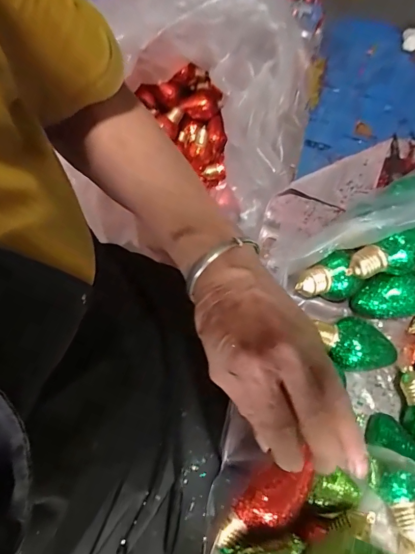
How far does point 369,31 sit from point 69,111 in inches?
21.26

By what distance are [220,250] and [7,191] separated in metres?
0.13

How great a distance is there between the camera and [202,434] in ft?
1.29

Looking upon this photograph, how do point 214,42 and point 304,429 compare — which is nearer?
point 304,429

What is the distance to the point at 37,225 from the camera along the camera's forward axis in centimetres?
17.3

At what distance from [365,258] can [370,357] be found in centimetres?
9.5

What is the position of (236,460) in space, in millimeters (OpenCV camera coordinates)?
(27, 169, 366)

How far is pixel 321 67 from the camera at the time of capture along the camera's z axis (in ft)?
1.91

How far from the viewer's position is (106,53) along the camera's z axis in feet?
0.79

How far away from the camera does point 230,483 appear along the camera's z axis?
365 mm

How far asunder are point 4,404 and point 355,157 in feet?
1.58

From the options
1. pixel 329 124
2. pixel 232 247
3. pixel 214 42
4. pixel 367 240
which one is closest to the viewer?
pixel 232 247

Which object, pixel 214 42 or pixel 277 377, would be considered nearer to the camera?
pixel 277 377

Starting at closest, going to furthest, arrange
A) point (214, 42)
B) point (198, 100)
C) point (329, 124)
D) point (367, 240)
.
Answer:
point (367, 240) < point (329, 124) < point (214, 42) < point (198, 100)

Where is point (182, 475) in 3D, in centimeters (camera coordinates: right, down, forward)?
(-2.4, 19.5, 39.0)

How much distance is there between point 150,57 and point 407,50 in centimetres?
42.3

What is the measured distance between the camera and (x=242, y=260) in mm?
260

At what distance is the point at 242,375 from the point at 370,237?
0.21m

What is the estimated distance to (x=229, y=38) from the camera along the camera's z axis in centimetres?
63.5

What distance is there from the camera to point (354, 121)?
21.10 inches

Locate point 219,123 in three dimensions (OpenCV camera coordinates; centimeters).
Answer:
(2.5, -30.5, 82.1)

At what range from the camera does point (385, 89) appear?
55.2cm

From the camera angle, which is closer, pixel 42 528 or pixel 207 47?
pixel 42 528
